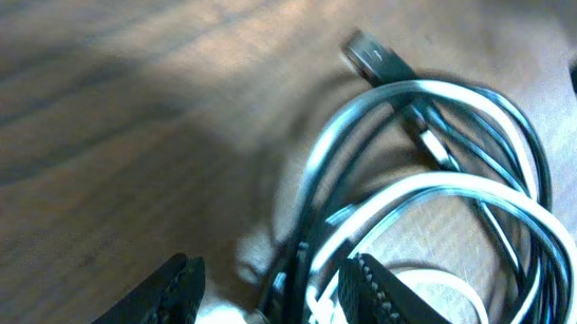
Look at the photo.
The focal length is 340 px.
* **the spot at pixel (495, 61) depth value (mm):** 162
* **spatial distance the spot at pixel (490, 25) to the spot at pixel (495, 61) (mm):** 17
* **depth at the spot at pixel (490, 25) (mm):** 162
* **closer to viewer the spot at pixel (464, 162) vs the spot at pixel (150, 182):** spot at pixel (150, 182)
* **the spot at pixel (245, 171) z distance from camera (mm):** 122
